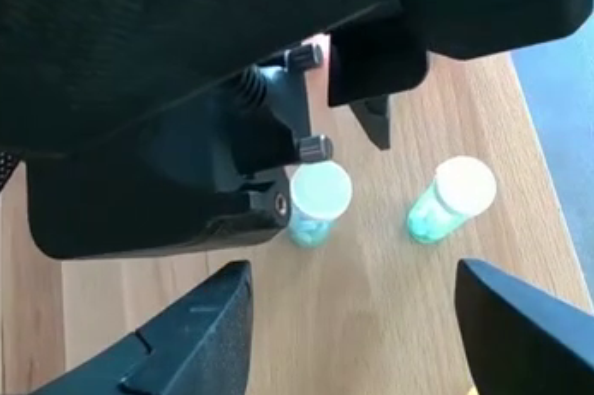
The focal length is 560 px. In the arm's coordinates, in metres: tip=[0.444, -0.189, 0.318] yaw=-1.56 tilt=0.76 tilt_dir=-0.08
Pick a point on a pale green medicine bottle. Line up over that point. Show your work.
Pale green medicine bottle: at (457, 197)
Spot straight below the gripper: (301, 362)
Error right in the image: about 0.062 m
Error up in the image: about 0.063 m
Image right, in the arm's axes = (cos(yaw), sin(yaw)) = (cos(-1.56), sin(-1.56)) = (0.011, -1.000)
Image up, in the arm's axes = (-sin(yaw), cos(yaw)) = (1.000, 0.011)
Move = error right * image right + error up * image up = 0.062 * (0.011, -1.000) + 0.063 * (1.000, 0.011) = (0.064, -0.061) m
Goal = tip + move = (0.444, -0.189) + (0.064, -0.061) = (0.508, -0.250) m
Length of the move = sqrt(0.064^2 + (-0.061)^2) = 0.088 m
Lined up before moving (within 0.02 m)? 0.088 >= 0.02, so no
